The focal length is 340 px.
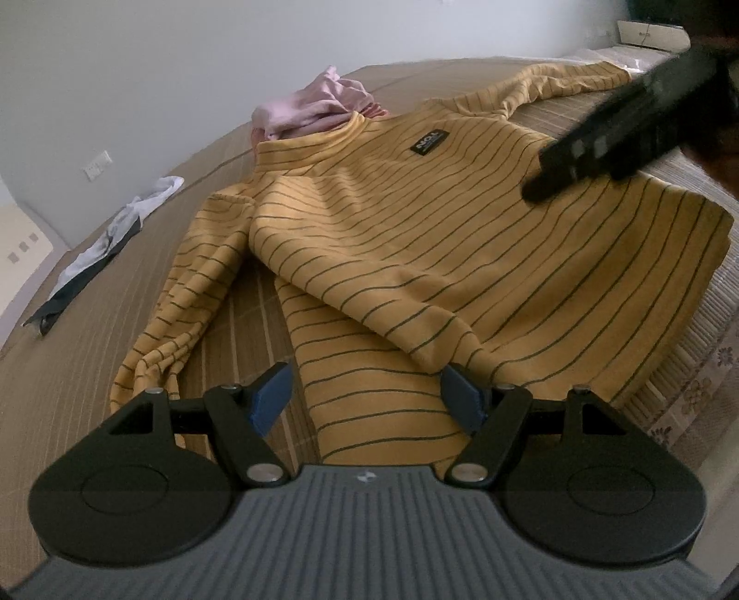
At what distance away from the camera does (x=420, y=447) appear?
0.437 ft

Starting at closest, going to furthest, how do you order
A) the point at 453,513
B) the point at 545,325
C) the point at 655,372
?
the point at 453,513
the point at 655,372
the point at 545,325

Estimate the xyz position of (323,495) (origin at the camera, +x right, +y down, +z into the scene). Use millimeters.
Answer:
(-8, 35, 52)

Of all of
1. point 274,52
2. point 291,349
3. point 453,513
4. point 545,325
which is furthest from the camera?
point 274,52

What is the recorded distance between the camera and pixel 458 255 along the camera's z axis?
0.21 m

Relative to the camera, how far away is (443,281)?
0.19m

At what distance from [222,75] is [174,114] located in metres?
0.30

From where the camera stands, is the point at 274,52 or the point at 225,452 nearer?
the point at 225,452

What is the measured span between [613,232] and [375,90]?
0.78m

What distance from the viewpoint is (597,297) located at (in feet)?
0.49

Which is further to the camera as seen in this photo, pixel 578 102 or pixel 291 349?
pixel 578 102

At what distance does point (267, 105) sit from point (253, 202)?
0.31 metres

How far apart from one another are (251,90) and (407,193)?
1.55 metres

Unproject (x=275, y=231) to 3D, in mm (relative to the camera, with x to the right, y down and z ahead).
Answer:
(-70, -44, 241)

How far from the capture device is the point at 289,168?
0.37 metres

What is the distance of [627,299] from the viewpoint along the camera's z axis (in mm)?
141

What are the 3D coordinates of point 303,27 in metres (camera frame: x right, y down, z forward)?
(-0.327, -1.271, 1.280)

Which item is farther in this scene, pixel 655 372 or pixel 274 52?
pixel 274 52

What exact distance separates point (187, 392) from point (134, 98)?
5.727 ft

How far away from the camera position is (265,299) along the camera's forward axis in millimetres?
254

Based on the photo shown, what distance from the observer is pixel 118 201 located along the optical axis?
1.43 m

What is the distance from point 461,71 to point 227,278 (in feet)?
2.23

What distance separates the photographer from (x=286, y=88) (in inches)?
56.81
